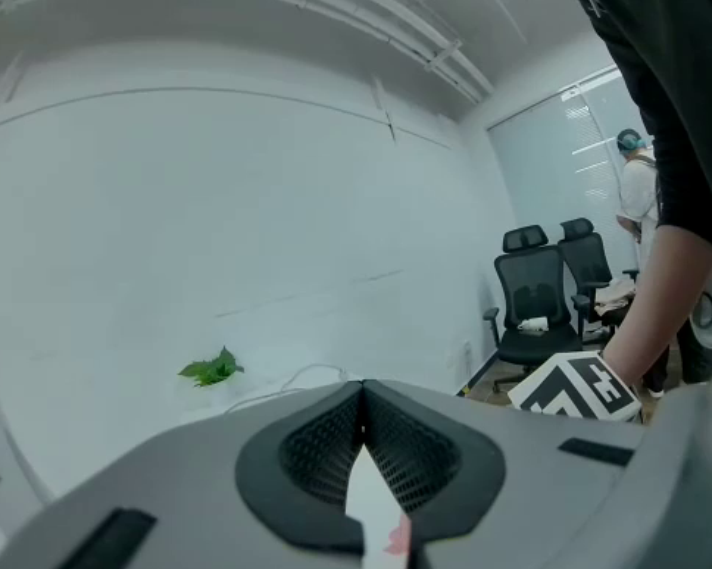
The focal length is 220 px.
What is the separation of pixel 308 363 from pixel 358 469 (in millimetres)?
624

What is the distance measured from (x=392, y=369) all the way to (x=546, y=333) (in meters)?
1.132

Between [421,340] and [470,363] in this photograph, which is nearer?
[421,340]

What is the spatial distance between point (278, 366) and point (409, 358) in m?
0.745

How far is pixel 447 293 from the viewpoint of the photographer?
152.4 centimetres

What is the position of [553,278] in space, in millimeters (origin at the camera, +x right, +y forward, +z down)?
(1464, 1327, -33)

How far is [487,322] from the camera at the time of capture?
184.4cm

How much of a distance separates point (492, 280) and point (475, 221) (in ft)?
1.968

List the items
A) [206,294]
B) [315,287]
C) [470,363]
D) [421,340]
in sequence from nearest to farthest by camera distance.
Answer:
[206,294], [315,287], [421,340], [470,363]

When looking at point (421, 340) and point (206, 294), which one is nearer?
point (206, 294)

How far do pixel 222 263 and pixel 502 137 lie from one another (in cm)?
281.0

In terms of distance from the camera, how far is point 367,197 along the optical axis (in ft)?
3.967

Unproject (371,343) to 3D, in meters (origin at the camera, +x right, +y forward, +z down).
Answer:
(0.078, 1.104, 0.299)

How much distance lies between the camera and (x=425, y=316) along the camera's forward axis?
136.0cm

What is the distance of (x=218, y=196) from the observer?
0.780 meters

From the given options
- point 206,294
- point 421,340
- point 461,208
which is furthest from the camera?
point 461,208

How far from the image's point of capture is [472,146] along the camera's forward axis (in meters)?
2.136

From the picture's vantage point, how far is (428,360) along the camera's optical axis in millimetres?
1332

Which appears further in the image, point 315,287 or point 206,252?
point 315,287

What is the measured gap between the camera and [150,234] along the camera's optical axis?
0.627 m

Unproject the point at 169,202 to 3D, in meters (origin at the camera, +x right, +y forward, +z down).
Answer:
(-0.713, 0.671, -0.311)

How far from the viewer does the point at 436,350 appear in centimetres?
138.2

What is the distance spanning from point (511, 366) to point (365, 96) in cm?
261.1
